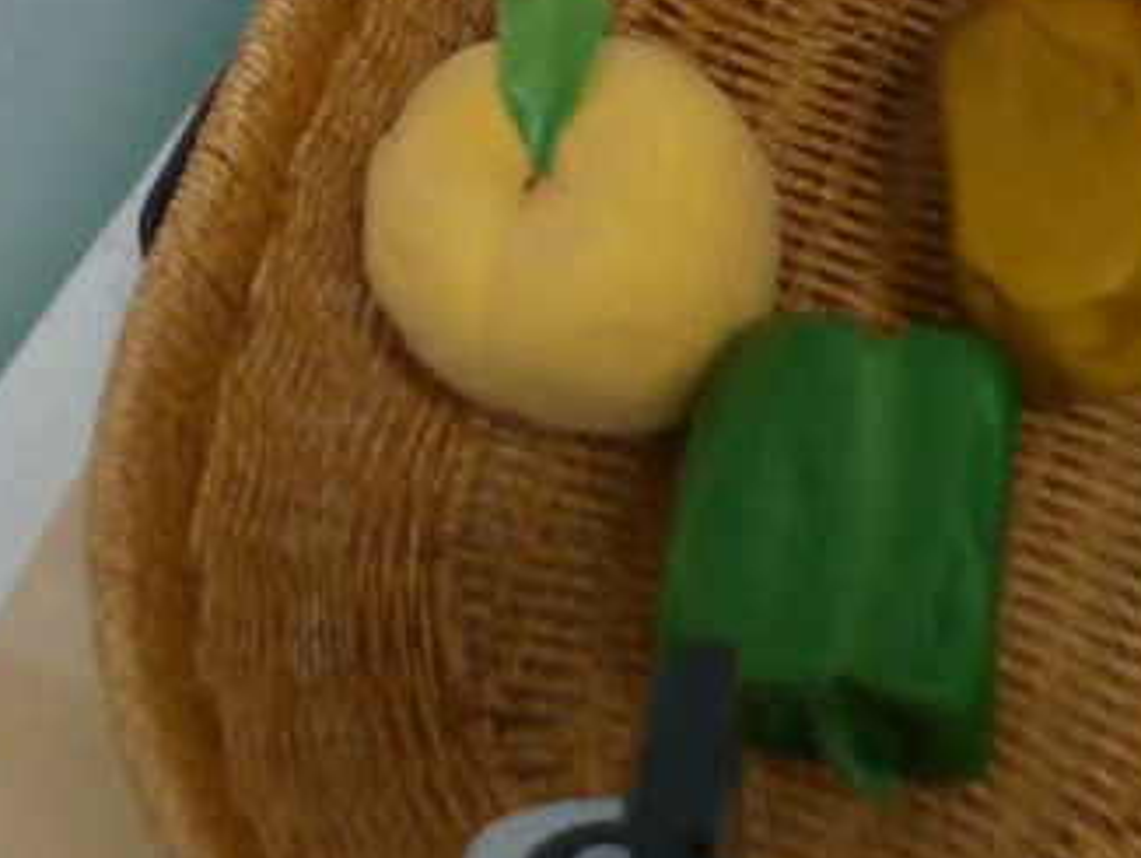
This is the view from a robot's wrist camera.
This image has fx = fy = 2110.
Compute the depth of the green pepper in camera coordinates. 37.5 cm.
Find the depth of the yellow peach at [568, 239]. 39.2 cm.
